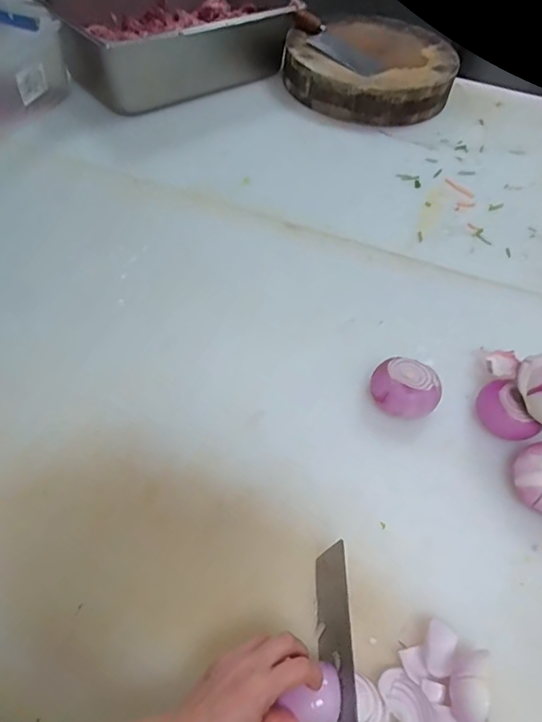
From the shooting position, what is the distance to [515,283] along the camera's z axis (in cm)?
81.2

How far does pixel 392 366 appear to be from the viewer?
2.054 feet

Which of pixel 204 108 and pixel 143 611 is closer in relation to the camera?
pixel 143 611

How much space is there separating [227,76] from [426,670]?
46.82 inches

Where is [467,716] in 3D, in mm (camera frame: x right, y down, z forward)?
(176, 318, 409)

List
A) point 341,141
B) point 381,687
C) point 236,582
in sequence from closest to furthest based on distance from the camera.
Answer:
point 381,687 < point 236,582 < point 341,141

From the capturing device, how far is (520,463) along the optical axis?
572mm

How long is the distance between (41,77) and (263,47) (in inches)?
19.69

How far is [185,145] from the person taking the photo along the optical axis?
970 mm

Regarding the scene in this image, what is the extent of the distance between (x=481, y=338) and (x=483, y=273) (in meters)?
0.158

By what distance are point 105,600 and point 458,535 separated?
1.316 feet

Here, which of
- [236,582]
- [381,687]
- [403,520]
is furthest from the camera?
[403,520]

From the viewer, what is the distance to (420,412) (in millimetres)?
615

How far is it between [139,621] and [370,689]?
0.779 feet

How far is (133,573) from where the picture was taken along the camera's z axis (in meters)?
0.498

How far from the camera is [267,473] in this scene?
22.83 inches

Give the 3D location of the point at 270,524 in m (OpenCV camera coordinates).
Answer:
(-0.001, 0.190, 0.535)

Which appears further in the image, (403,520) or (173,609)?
(403,520)

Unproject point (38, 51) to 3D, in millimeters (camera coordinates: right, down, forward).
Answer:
(-458, -605, 963)

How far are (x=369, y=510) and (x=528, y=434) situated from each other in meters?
0.229

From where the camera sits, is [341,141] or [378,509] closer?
[378,509]

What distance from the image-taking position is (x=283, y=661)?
37.4 cm

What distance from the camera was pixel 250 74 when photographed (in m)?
1.162
